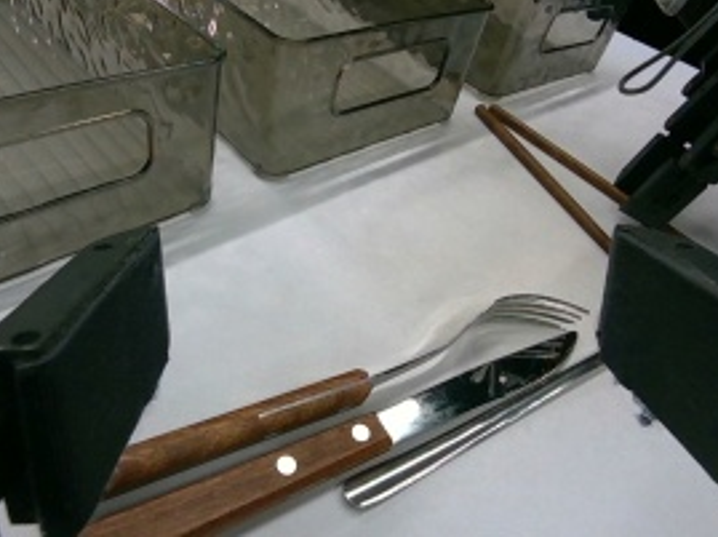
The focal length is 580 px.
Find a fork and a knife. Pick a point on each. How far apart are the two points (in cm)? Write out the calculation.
Fork: at (188, 447), depth ≈ 17.2 cm
Knife: at (206, 506), depth ≈ 16.4 cm
Difference across the image ≈ 1.5 cm
Depth difference = 17.2 − 16.4 = 0.8 cm
Total distance = √(difference across the image² + depth difference²) = √(1.5² + 0.8²) = 1.7 cm
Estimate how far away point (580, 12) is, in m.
0.403
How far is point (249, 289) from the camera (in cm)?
23.9
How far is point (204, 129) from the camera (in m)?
0.240
